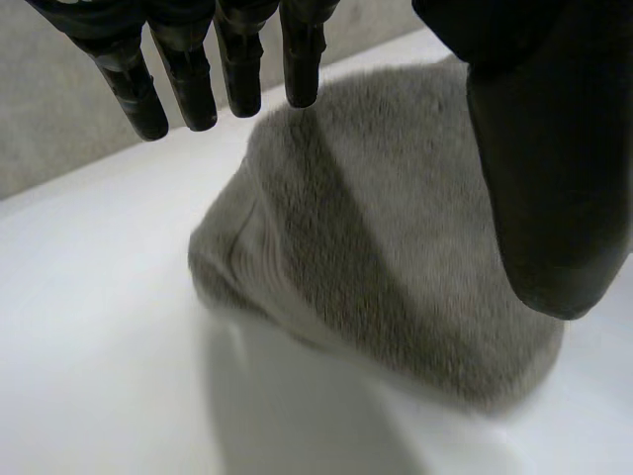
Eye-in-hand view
<question>Does the camera see the point at (159, 144) from a shorter distance than the point at (360, 55)? Answer yes or no.</question>
<answer>yes</answer>
<question>What's the depth of the point at (93, 133) in this frame?</question>
<answer>Its depth is about 67.9 centimetres.</answer>
<question>I'm trying to figure out how much farther back the point at (51, 138) is than the point at (239, 132). Any idea?</question>
<answer>Roughly 8.6 centimetres farther from the camera.</answer>
<question>Checking: how far is the point at (65, 177) from my camera right now?</question>
<answer>Depth: 66.8 centimetres.</answer>
<question>Please report the distance between the lens and the point at (201, 143).</question>
<answer>Depth: 57.9 centimetres.</answer>
